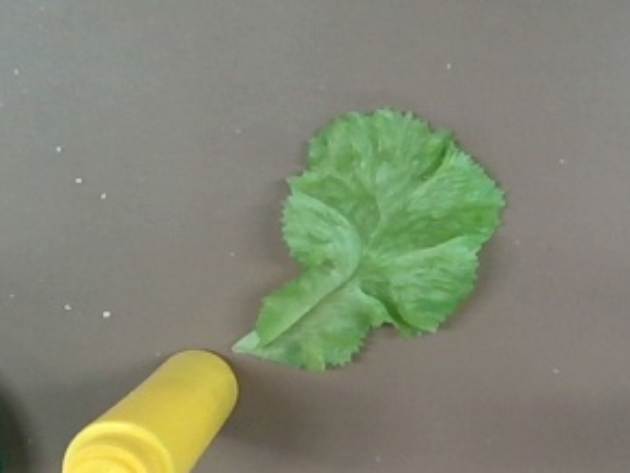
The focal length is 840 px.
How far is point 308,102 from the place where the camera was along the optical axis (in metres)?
0.466

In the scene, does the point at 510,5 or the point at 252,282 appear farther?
the point at 252,282

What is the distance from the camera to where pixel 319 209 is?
451 millimetres

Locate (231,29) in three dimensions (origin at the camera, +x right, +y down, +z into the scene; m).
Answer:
(-0.044, -0.111, 0.467)

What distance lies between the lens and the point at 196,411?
0.412m

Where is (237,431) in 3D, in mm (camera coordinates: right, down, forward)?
(-45, 115, 494)

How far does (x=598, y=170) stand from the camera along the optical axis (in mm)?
449

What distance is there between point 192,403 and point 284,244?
11.0 cm

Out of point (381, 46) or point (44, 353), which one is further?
point (44, 353)

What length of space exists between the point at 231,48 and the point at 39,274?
0.557ft

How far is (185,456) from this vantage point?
0.379 meters

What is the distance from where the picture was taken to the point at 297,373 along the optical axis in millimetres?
485

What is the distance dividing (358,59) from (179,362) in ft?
0.631

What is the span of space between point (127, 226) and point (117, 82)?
0.260ft

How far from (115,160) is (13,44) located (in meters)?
0.081

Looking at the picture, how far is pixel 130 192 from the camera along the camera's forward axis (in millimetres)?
485

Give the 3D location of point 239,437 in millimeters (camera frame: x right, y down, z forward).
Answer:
(-44, 119, 494)

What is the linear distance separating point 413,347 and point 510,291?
0.064 metres

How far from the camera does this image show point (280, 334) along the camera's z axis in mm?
475

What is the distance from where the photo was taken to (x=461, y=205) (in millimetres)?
449
